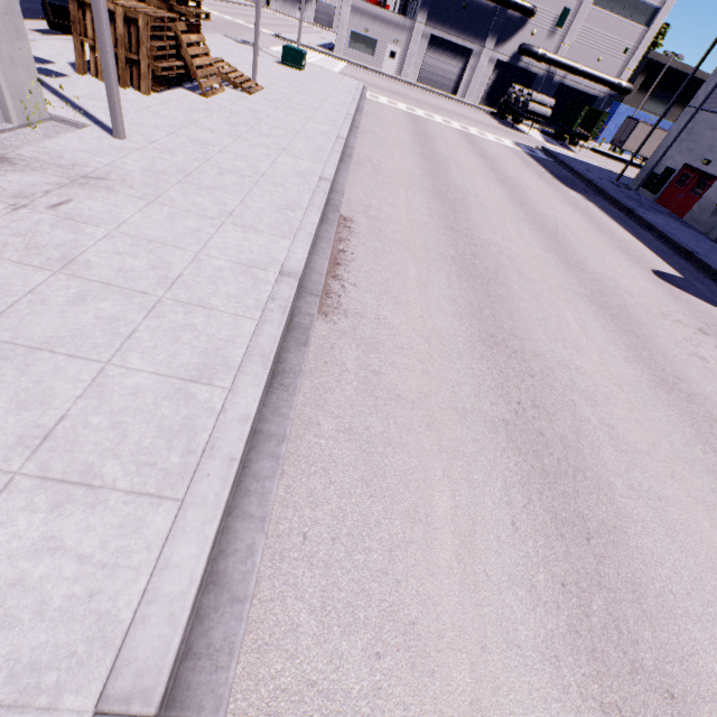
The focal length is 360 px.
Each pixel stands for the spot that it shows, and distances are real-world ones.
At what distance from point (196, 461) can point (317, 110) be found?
56.2 feet

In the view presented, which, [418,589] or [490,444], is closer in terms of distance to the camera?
[418,589]

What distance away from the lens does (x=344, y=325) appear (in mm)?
5664

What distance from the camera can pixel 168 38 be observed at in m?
11.7

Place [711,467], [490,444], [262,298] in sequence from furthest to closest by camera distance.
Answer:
[711,467], [262,298], [490,444]

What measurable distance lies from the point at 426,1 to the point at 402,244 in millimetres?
45495

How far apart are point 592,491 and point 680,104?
7305 cm

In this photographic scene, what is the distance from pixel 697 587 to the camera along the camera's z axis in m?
3.98

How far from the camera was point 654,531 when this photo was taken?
438cm

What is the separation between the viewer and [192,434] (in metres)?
3.40

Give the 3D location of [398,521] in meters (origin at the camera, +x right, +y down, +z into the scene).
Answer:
(0.40, 1.64, 3.60)

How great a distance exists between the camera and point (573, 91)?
42250 mm

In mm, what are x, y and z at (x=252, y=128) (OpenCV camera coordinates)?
(-3278, -7129, 11102)

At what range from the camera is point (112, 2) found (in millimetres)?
9664

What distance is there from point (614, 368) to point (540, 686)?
5909 mm

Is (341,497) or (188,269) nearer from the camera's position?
(341,497)

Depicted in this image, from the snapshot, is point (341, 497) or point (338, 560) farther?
point (341, 497)

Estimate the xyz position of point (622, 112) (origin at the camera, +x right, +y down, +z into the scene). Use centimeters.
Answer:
(3792, -3535, 5153)

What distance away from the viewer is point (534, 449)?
483 cm

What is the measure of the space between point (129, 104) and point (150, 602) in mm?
12058

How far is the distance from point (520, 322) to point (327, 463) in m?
5.34

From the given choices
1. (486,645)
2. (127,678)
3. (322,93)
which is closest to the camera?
(127,678)

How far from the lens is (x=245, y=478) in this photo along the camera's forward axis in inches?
135
